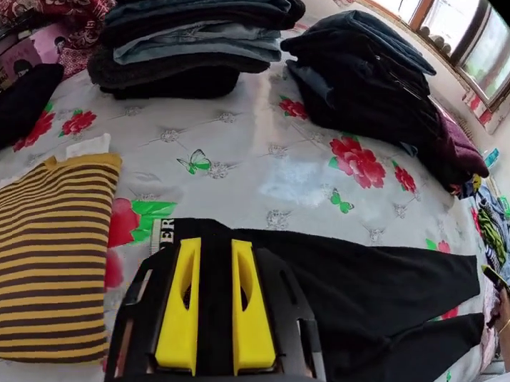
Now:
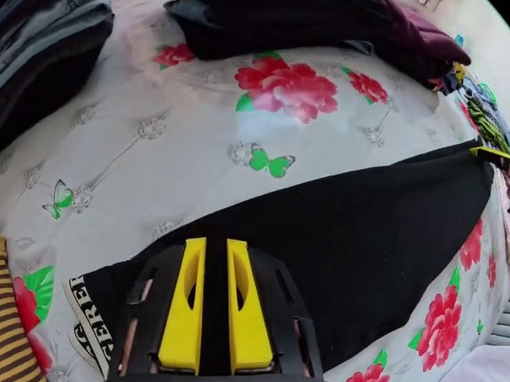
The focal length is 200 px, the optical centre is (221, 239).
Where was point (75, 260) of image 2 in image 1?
[202, 207]
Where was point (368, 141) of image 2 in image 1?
[395, 213]
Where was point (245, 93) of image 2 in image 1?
[334, 156]
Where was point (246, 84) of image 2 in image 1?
[336, 151]
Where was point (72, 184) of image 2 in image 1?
[211, 157]
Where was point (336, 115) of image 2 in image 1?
[381, 190]
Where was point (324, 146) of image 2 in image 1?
[371, 206]
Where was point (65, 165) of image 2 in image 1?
[207, 142]
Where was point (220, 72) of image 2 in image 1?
[322, 136]
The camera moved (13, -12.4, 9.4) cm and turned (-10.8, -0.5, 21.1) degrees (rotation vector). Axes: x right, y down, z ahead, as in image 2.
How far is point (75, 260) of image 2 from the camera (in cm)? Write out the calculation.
In image 1: (202, 207)
Lens distortion: too large to triangulate
Depth by eye ≈ 21.7 cm
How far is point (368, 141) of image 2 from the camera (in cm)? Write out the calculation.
In image 1: (395, 213)
Lens distortion: too large to triangulate
Depth by eye ≈ 24.0 cm
